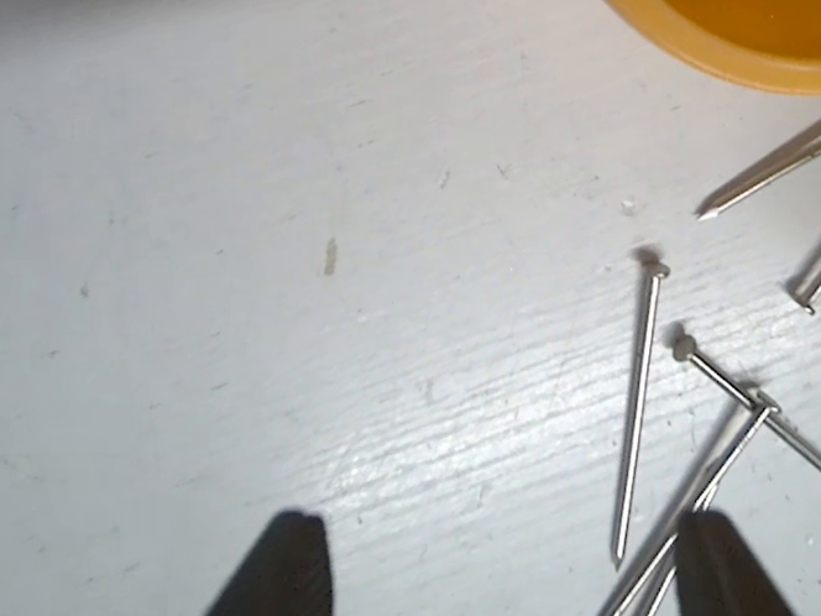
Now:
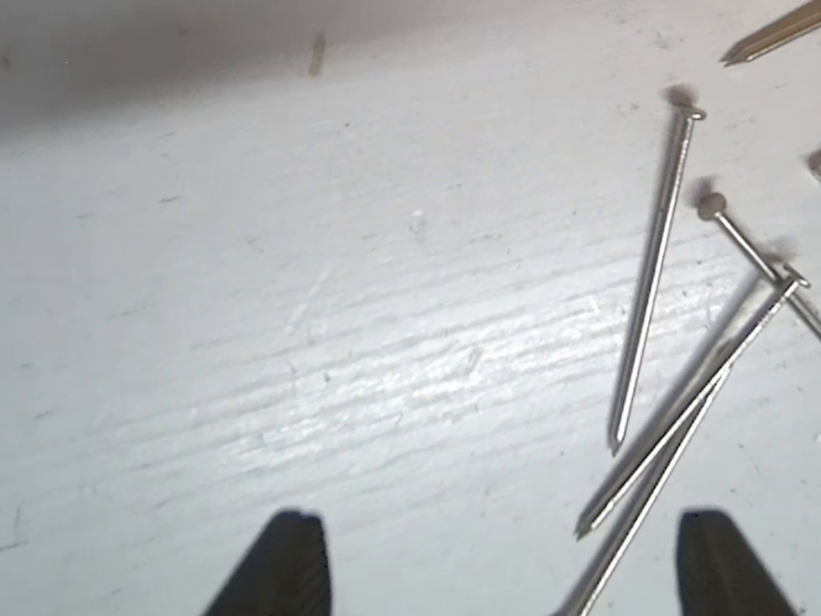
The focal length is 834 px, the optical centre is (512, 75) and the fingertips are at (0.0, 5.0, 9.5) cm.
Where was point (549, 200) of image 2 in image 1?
[539, 354]
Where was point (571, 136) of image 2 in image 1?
[553, 298]
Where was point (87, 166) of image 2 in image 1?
[151, 366]
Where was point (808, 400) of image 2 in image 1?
[795, 507]
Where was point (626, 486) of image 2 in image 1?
[631, 595]
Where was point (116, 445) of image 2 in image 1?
[190, 590]
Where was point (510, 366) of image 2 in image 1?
[517, 498]
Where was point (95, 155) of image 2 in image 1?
[158, 357]
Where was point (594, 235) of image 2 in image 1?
[581, 380]
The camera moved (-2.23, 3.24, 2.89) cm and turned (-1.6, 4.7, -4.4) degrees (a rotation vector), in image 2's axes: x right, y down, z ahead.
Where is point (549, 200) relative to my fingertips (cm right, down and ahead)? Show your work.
In image 1: (539, 354)
Lens distortion: small, but non-square pixels can throw off triangulation
Depth by eye ≈ 17.1 cm
Right of the camera ≈ 0.8 cm
Down from the camera ≈ 2.4 cm
From the fingertips = (right, down, depth) - fingertips = (0.8, 2.4, 17.1) - (0.0, 5.0, 9.5) = (0.8, -2.6, 7.6) cm
Between the fingers? no
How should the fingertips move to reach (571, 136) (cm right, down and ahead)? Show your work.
In image 1: (553, 298)
Lens distortion: small, but non-square pixels can throw off triangulation
Depth by eye ≈ 17.0 cm
Right of the camera = (x - centre x) × depth / focal length = (571 - 512) × 17.0 / 834 = 1.2 cm
Down from the camera = (y - centre y) × depth / focal length = (136 - 75) × 17.0 / 834 = 1.2 cm
From the fingertips = (right, down, depth) - fingertips = (1.2, 1.2, 17.0) - (0.0, 5.0, 9.5) = (1.2, -3.8, 7.5) cm
Between the fingers? no
